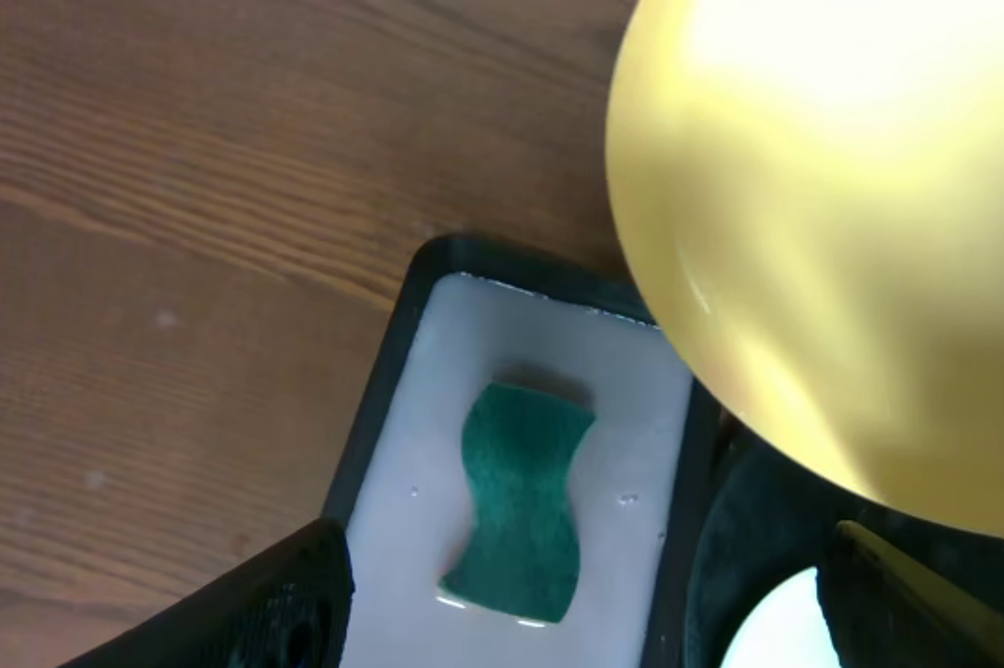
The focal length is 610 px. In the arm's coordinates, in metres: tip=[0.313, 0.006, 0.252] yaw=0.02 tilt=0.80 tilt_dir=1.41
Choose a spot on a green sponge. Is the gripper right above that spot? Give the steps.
Green sponge: pixel (514, 577)
Going straight down, the gripper lands at: (504, 544)
Gap right in the image ≈ 0.006 m
Gap up in the image ≈ -0.016 m
Image right, in the arm's axes = (cos(yaw), sin(yaw)) = (cos(0.02), sin(0.02)) = (1.000, 0.020)
Image up, in the arm's axes = (-sin(yaw), cos(yaw)) = (-0.020, 1.000)
Move = gap right × image right + gap up × image up = 0.006 × (1.000, 0.020) + (-0.016) × (-0.020, 1.000) = (0.006, -0.016) m
Goal = tip + move = (0.313, 0.006) + (0.006, -0.016) = (0.319, -0.010) m
Distance to move = √(0.006² + (-0.016)²) = 0.017 m
Lined up (within 0.02 m)? 0.017 < 0.02, so yes
